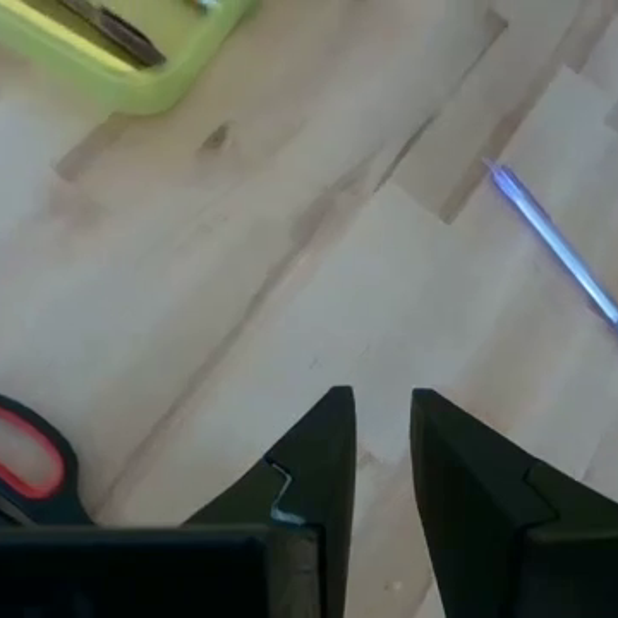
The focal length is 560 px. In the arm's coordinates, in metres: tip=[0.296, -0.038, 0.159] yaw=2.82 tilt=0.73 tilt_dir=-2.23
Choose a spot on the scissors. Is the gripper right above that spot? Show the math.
Scissors: pixel (47, 500)
Spot straight below the gripper: (258, 465)
Error right in the image ≈ -0.085 m
Error up in the image ≈ -0.016 m
Image right, in the arm's axes = (cos(yaw), sin(yaw)) = (cos(2.82), sin(2.82)) = (-0.949, 0.316)
Image up, in the arm's axes = (-sin(yaw), cos(yaw)) = (-0.316, -0.949)
Move = error right * image right + error up * image up = -0.085 * (-0.949, 0.316) + (-0.016) * (-0.316, -0.949) = (0.086, -0.012) m
Goal = tip + move = (0.296, -0.038) + (0.086, -0.012) = (0.382, -0.050) m
Length of the move = sqrt(0.086^2 + (-0.012)^2) = 0.087 m
Lined up (within 0.02 m)? 0.087 >= 0.02, so no
